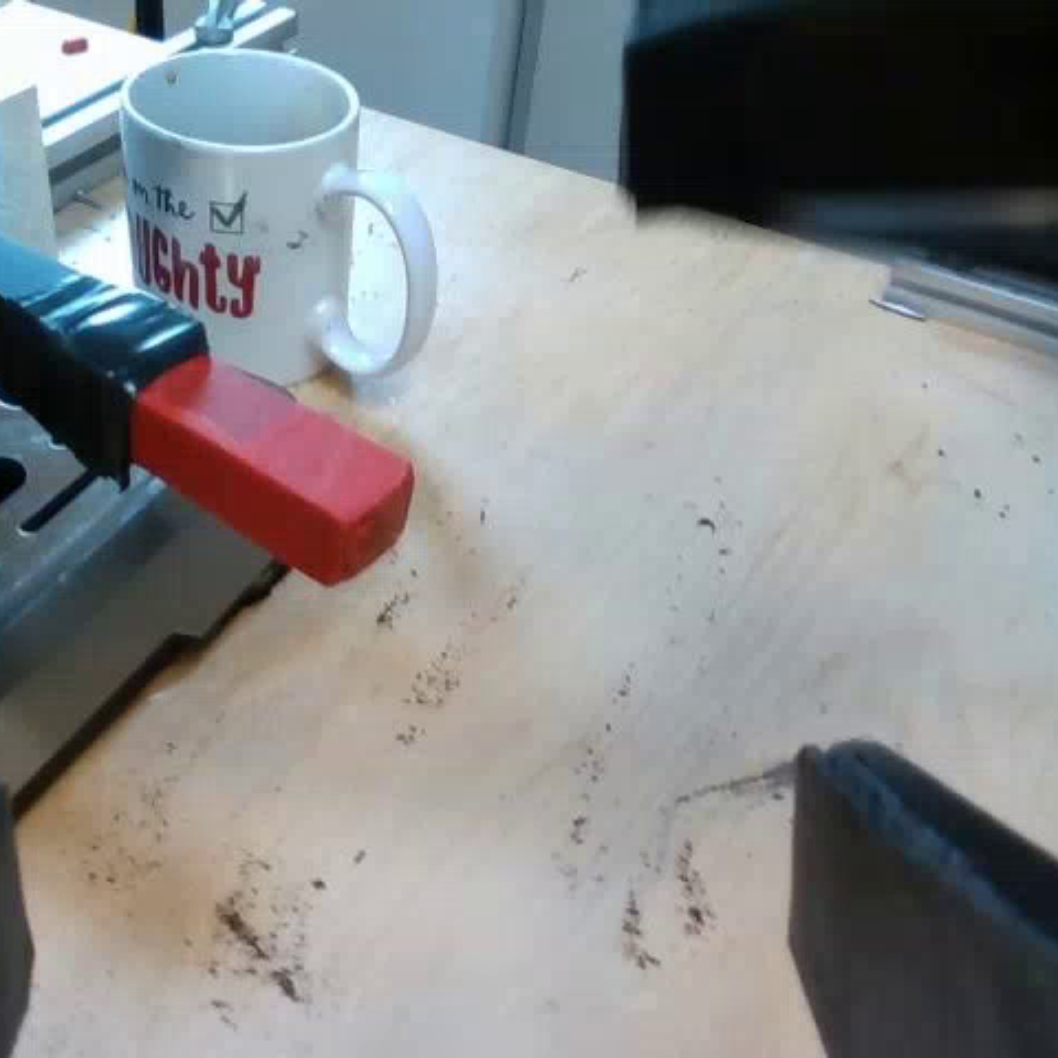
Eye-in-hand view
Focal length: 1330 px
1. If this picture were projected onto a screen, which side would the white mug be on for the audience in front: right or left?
left
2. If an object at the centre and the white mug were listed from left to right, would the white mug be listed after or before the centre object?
before
